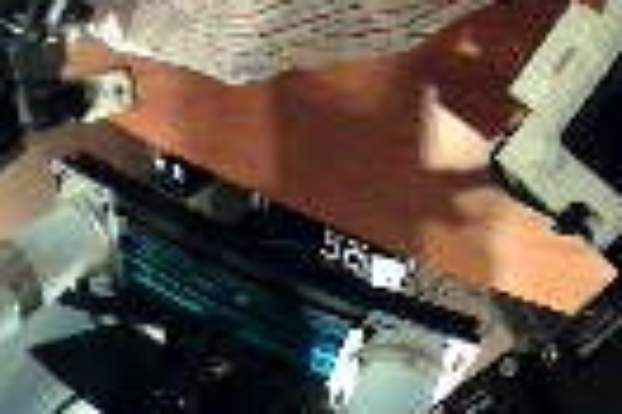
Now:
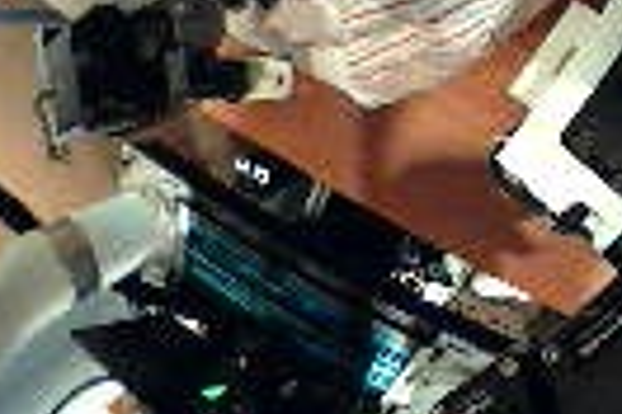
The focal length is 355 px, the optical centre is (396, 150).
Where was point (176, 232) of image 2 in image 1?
[109, 240]
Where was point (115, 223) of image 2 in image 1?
[54, 238]
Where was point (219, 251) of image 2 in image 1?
[151, 254]
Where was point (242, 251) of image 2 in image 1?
[171, 251]
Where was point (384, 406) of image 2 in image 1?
[331, 392]
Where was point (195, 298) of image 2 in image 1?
[144, 303]
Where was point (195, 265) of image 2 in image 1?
[134, 270]
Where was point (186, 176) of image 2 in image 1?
[113, 184]
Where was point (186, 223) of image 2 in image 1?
[116, 230]
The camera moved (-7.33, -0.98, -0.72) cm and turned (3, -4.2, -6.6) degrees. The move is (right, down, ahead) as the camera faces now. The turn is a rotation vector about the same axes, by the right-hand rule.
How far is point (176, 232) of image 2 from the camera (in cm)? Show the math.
In image 1: (109, 240)
Lens distortion: too large to triangulate
Depth ≈ 40.9 cm
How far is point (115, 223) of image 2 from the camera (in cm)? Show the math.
In image 1: (54, 238)
Lens distortion: too large to triangulate
Depth ≈ 34.4 cm
